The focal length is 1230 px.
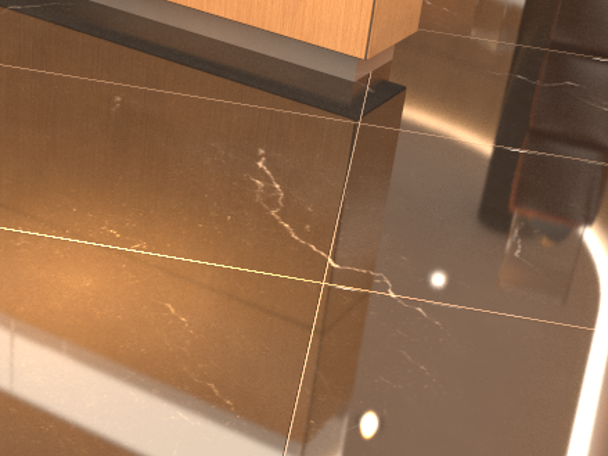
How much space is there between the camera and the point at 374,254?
119 inches

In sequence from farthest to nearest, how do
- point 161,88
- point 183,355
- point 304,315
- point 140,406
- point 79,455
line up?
point 161,88, point 304,315, point 183,355, point 140,406, point 79,455

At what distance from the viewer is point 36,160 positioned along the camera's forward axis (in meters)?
3.25

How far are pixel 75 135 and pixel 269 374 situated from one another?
1213mm

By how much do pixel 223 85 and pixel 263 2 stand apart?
35 cm

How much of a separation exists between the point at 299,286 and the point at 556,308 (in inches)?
23.9

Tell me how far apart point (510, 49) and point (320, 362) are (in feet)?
7.59

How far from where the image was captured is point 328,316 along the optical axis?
2.73m

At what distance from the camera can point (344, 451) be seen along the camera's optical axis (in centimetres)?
231

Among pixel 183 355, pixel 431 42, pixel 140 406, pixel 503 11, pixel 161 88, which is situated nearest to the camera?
pixel 140 406

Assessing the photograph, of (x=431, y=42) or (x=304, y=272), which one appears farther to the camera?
(x=431, y=42)

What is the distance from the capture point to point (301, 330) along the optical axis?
267cm

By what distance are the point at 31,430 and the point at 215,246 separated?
0.84m

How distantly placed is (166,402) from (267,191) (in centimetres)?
99

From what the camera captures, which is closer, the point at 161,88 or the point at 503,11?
the point at 161,88

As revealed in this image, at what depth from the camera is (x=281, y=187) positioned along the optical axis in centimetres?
329

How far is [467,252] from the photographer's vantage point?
122 inches

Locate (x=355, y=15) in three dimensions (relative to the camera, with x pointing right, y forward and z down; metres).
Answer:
(0.16, 3.91, -0.66)

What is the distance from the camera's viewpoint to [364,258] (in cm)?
300

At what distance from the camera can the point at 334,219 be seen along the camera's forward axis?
10.4 ft

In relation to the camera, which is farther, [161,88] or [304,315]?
[161,88]

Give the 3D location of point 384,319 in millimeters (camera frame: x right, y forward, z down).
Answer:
(180, 2754, 206)

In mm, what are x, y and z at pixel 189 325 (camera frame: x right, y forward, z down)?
(-247, 2630, 209)
